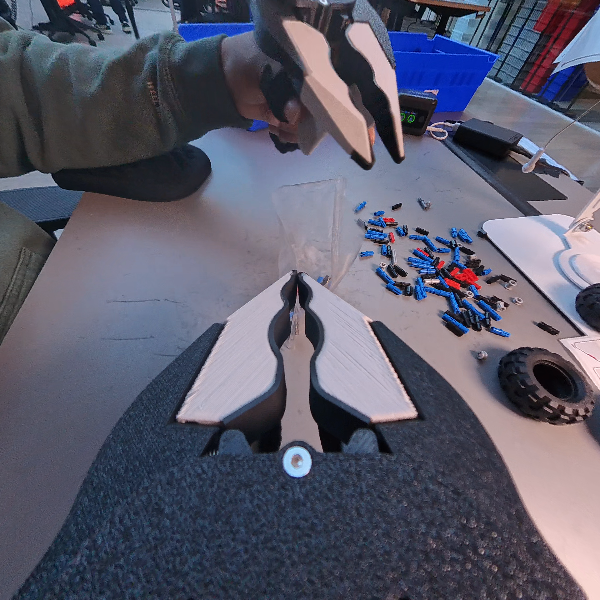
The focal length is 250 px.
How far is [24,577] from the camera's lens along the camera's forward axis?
4.79 inches

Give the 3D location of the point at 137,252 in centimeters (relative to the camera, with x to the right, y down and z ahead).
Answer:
(-16.4, -4.8, 25.3)

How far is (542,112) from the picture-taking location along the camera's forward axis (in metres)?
3.144

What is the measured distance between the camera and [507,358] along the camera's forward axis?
0.656 feet

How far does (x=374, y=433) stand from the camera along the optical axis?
2.42 inches

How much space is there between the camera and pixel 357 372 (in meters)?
0.076

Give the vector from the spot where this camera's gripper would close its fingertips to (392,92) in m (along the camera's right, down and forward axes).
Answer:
(0.061, -0.122, 0.013)

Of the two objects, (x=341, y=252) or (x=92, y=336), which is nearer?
(x=92, y=336)

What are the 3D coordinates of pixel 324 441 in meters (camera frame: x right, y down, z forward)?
(0.016, 0.094, 0.168)

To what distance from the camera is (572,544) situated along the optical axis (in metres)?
0.146

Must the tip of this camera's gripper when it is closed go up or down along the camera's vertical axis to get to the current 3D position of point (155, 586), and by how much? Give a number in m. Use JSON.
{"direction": "down", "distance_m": 0.057}

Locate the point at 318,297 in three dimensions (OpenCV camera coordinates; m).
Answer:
(0.008, -0.001, 0.111)

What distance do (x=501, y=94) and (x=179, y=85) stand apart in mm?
5138

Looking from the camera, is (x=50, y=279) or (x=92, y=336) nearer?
(x=92, y=336)

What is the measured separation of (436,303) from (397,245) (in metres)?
0.084

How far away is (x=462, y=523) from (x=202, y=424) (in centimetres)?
5.7

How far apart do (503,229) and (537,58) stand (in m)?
5.377

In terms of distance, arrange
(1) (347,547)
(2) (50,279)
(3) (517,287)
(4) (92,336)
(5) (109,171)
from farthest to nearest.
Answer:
1. (5) (109,171)
2. (3) (517,287)
3. (2) (50,279)
4. (4) (92,336)
5. (1) (347,547)

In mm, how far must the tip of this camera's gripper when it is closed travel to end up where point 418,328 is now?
138

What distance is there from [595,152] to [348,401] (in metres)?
4.017

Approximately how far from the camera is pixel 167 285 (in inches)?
9.15

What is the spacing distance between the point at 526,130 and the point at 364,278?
3797mm

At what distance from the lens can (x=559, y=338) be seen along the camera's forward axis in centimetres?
23.4

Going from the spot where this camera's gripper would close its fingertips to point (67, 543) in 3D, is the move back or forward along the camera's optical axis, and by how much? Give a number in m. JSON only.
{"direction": "back", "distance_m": 0.109}

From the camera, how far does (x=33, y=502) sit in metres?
0.138

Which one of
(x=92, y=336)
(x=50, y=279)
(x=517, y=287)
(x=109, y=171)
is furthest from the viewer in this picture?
(x=109, y=171)

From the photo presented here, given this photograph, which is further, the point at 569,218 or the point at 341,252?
the point at 569,218
